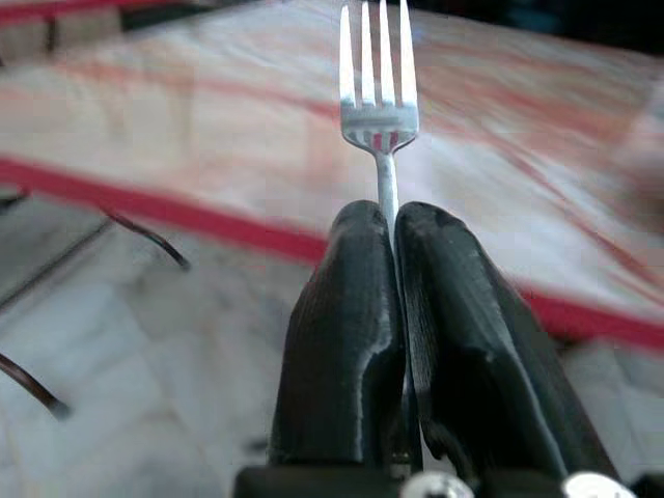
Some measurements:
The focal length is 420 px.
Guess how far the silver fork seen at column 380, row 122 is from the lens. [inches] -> 4.7 inches.
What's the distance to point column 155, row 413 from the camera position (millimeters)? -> 849 millimeters.
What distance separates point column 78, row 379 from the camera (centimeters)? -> 88.0 centimeters.
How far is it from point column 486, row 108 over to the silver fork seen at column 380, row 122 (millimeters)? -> 285 millimeters.
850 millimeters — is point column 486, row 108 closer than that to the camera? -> Yes.
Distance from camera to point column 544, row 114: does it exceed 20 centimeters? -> Yes.
